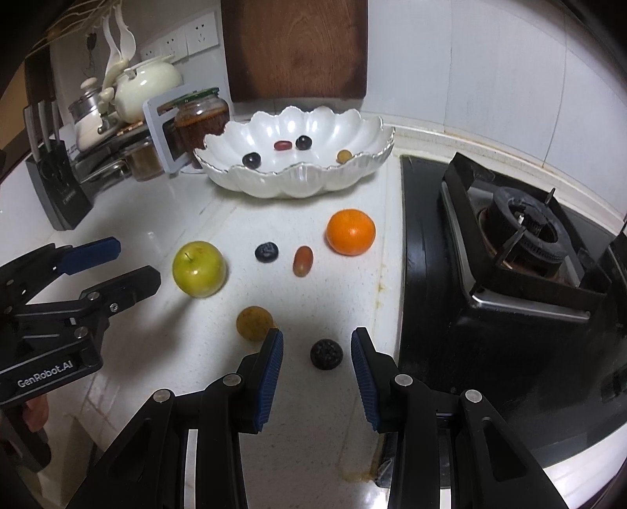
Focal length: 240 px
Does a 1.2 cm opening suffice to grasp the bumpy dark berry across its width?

No

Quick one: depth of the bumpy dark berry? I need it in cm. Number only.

15.6

